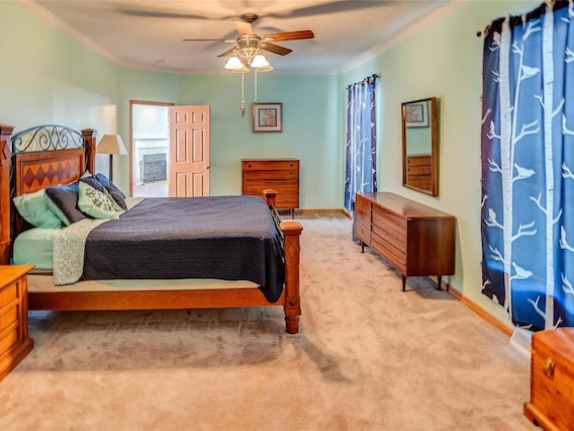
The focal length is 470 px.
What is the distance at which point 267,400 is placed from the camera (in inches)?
99.1

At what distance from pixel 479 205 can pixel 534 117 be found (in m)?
1.03

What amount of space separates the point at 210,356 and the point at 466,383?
5.06ft

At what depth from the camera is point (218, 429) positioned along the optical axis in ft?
7.37

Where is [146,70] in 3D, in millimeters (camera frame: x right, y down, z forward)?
(-2316, -2383, 7743)

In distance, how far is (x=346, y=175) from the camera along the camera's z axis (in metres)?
8.07

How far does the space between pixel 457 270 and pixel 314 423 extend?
7.94 feet

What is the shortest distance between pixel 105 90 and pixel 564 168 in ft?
19.0

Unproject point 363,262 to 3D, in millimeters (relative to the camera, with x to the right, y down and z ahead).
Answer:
(860, 530, 5355)

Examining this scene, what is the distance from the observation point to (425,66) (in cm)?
482

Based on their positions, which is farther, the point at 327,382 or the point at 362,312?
the point at 362,312

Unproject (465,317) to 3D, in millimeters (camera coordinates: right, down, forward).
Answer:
(1403, 799, 3751)

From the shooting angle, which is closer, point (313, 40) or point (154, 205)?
point (154, 205)

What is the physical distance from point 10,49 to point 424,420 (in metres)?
3.95

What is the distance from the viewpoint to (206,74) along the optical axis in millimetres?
8282

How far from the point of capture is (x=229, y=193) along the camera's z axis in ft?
28.2

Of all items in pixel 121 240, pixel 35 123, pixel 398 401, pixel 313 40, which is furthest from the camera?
pixel 313 40

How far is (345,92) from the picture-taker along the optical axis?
835 cm

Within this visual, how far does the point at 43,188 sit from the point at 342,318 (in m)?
2.75

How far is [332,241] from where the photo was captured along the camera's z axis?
21.1ft

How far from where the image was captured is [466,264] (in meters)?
4.05

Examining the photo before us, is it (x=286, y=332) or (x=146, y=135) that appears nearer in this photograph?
(x=286, y=332)

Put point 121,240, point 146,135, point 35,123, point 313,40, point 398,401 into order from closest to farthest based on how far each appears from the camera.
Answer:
1. point 398,401
2. point 121,240
3. point 35,123
4. point 313,40
5. point 146,135
